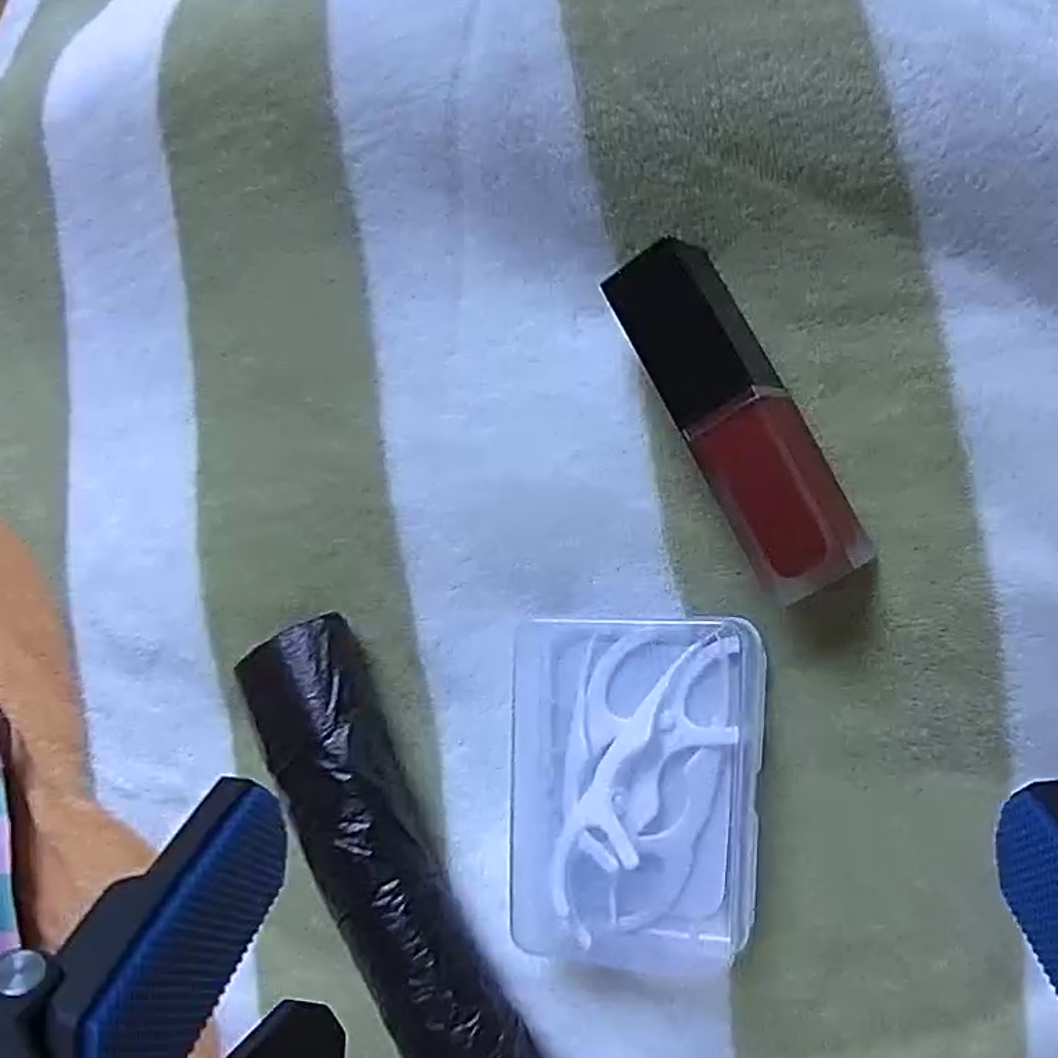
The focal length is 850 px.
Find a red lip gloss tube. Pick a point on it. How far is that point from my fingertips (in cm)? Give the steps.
Where the fingertips would meet: pixel (642, 782), depth ≈ 12.9 cm
Red lip gloss tube: pixel (721, 394), depth ≈ 17.5 cm
Ahead = object depth - fingertip depth = 17.5 - 12.9 = 4.6 cm
Right of the fingertips ≈ 1.7 cm
Down from the fingertips ≈ -6.9 cm
Straight-line distance = √(ahead² + right² + down²) = √(4.6² + 1.7² + (-6.9)²) = 8.5 cm
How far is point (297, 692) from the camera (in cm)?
20.2
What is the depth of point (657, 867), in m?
0.19
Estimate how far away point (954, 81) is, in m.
0.16
